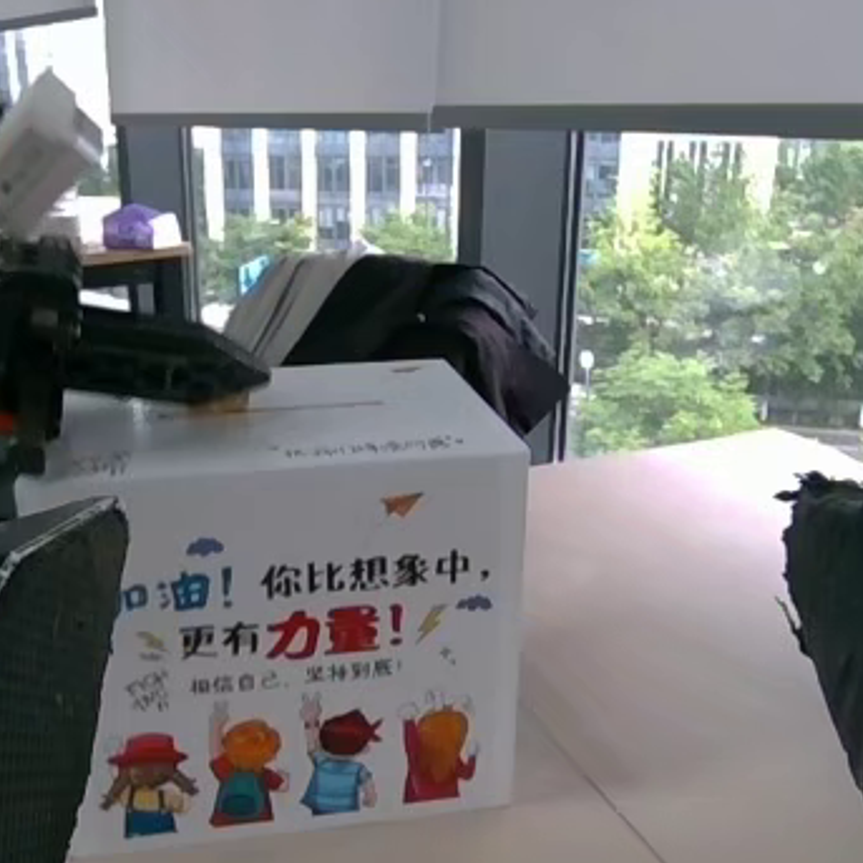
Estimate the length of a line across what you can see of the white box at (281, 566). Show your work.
True span ≈ 15.9 cm
Edge pixels: (260, 390), (313, 825)
Span in the image = √((313 − 260)² + (825 − 390)²) = 438 px
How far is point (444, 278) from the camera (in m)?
0.93
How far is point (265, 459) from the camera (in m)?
0.31
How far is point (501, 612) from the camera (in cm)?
33.5
